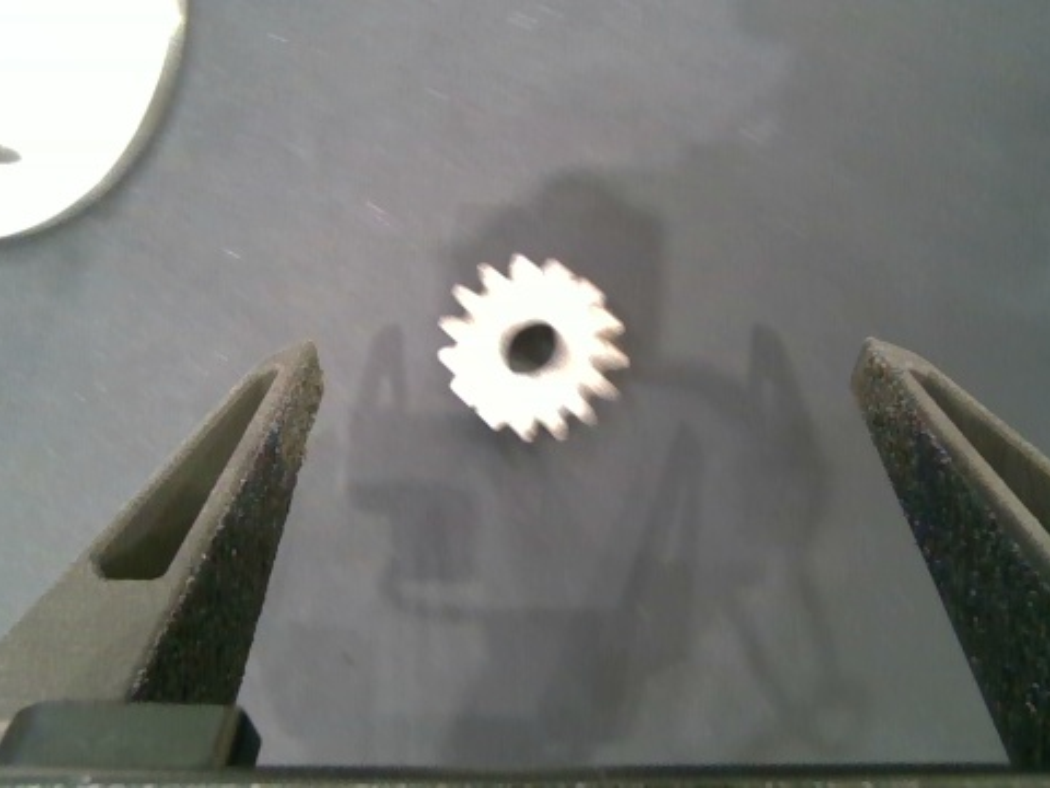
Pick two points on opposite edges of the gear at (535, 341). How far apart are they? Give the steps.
True span ≈ 4.1 cm
Opposite edges: (475, 408), (590, 282)
Span in pixels = √((590 − 475)² + (408 − 282)²) = 171 px
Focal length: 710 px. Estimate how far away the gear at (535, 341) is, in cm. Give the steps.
Distance from the camera = focal length × true span ÷ span in pixels = 710 × 4.1 ÷ 171 = 17.0 cm
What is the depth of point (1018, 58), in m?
0.172
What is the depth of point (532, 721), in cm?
21.9
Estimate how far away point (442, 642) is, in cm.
21.6
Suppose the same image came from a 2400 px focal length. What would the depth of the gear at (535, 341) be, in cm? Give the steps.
Distance from the camera = focal length × true span ÷ span in pixels = 2400 × 4.1 ÷ 171 = 57.5 cm
